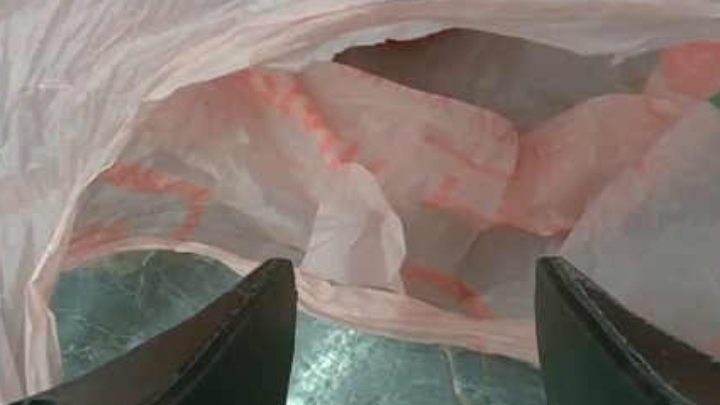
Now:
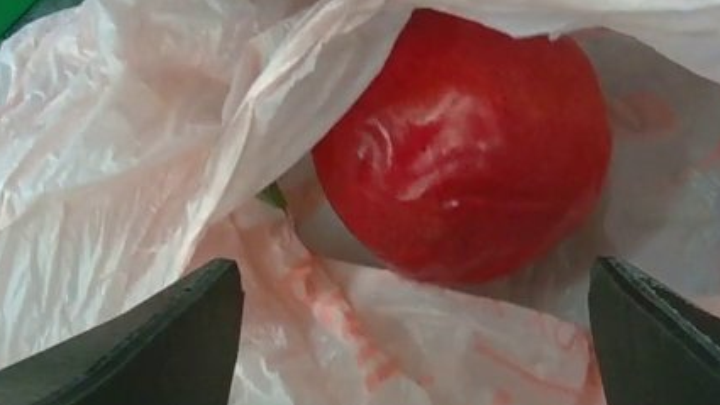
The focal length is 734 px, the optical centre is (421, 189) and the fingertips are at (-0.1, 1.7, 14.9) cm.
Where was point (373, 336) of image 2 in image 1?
[333, 125]
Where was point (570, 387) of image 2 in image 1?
[503, 171]
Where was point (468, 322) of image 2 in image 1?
[419, 115]
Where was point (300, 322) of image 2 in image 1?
[261, 115]
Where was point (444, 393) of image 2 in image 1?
[398, 176]
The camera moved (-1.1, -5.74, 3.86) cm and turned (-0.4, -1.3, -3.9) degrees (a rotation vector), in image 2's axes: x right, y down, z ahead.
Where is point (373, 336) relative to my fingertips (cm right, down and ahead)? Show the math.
In image 1: (333, 125)
Lens distortion: small
Without the rotation = (333, 125) rotated by (0.4, 1.3, 3.9) degrees = (355, 115)
Disparity in y = 115 - 336 = -221 px
Pixels from centre = 115 - 189 = -74 px
Depth = (focal length · move down - pixels from centre · move ahead) / disparity = (734 · (-5.74) - (-74) · 3.86) / (-221) = (-4213.16 - (-285.64)) / (-221) = -3927.52 / (-221) = 17.8 cm
Right of the camera = (x - centre x) · depth / focal length = (373 - 421) · 17.8 / 734 = -1.2 cm
Down from the camera = (y - centre y) · depth / focal length = (336 - 189) · 17.8 / 734 = 3.6 cm
Offset = (right, down, depth) - fingertips = (-1.2, 3.6, 17.8) - (-0.1, 1.7, 14.9) = (-1.1, 1.9, 2.9) cm
Would closing now pinch that exact spot? no
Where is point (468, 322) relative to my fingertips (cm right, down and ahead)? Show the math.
In image 1: (419, 115)
Lens distortion: small
Without the rotation = (419, 115) rotated by (0.4, 1.3, 3.9) degrees = (441, 110)
Disparity in y = 110 - 322 = -212 px
Pixels from centre = 110 - 189 = -79 px
Depth = (focal length · move down - pixels from centre · move ahead) / disparity = (734 · (-5.74) - (-79) · 3.86) / (-212) = (-4213.16 - (-304.94)) / (-212) = -3908.22 / (-212) = 18.4 cm
Right of the camera = (x - centre x) · depth / focal length = (468 - 421) · 18.4 / 734 = 1.2 cm
Down from the camera = (y - centre y) · depth / focal length = (322 - 189) · 18.4 / 734 = 3.3 cm
Offset = (right, down, depth) - fingertips = (1.2, 3.3, 18.4) - (-0.1, 1.7, 14.9) = (1.3, 1.6, 3.5) cm
Would closing now pinch that exact spot? no
